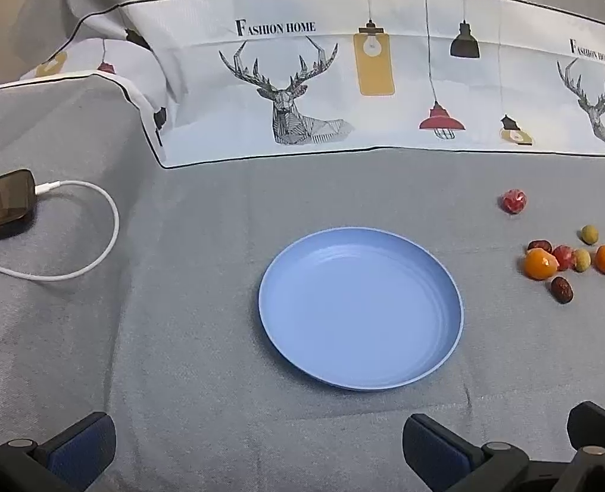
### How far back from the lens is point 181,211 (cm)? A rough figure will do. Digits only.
56

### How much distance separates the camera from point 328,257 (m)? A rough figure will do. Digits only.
0.48

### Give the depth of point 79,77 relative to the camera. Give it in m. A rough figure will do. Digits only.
0.49

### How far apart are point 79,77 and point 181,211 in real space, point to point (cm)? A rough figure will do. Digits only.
23

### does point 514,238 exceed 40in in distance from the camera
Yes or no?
no

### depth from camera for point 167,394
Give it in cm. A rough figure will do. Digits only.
37

